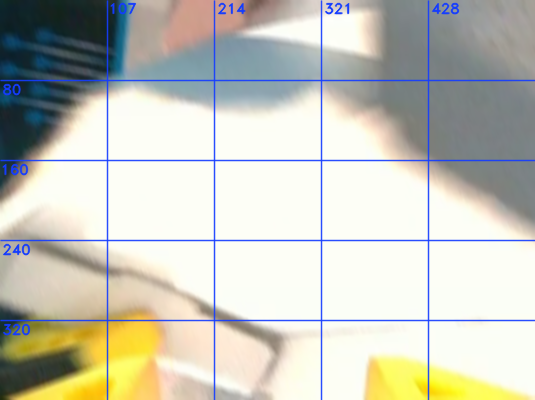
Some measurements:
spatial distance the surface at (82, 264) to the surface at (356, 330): 0.119m.
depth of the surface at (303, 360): 0.301m.
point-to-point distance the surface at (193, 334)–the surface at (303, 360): 0.051m.
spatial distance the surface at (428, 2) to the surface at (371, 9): 0.049m.
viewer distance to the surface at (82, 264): 0.274m.
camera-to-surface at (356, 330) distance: 0.281m.
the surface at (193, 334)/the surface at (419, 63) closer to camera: The surface at (193, 334).
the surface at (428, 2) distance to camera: 0.345m.
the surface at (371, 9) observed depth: 0.387m.
